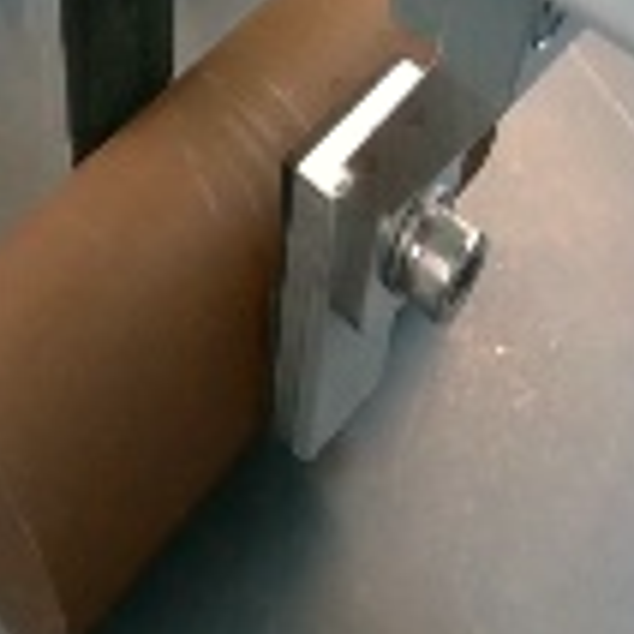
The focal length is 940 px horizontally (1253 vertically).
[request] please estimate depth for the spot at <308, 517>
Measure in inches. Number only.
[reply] 5.9
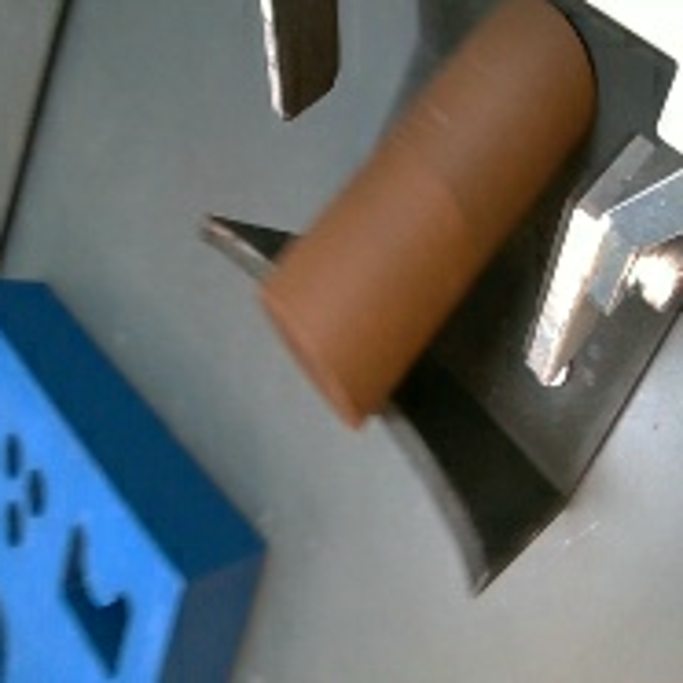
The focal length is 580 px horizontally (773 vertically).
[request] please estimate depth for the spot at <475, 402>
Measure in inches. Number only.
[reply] 8.0
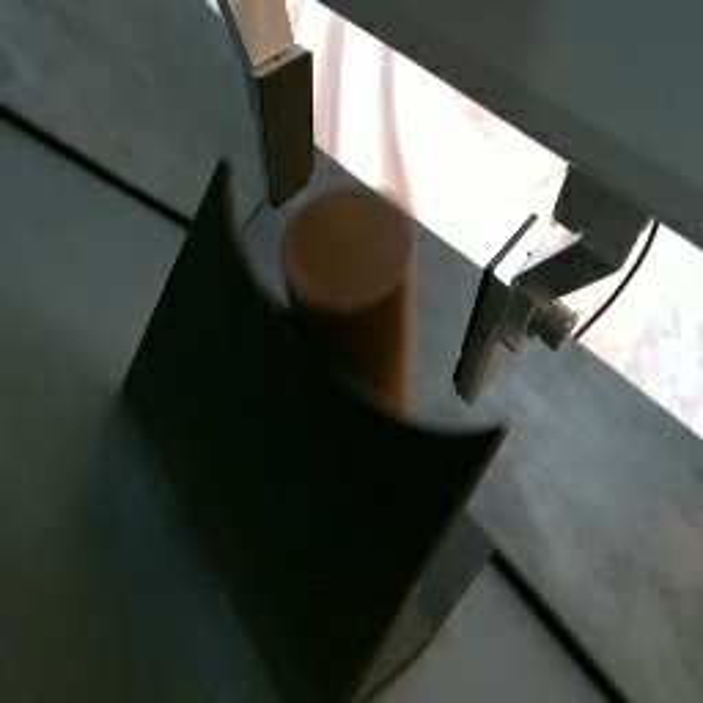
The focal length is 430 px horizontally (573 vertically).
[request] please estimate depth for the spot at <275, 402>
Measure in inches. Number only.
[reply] 4.9
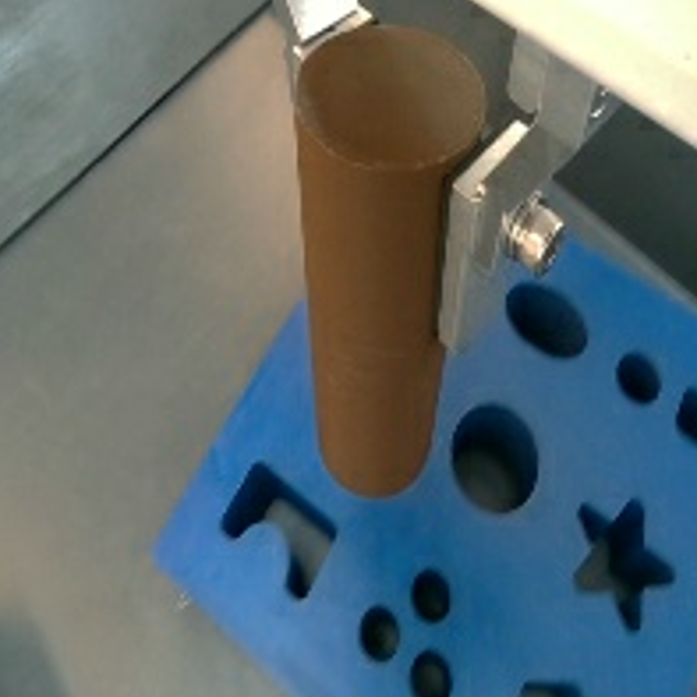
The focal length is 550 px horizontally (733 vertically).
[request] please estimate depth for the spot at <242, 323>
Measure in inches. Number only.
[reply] 14.4
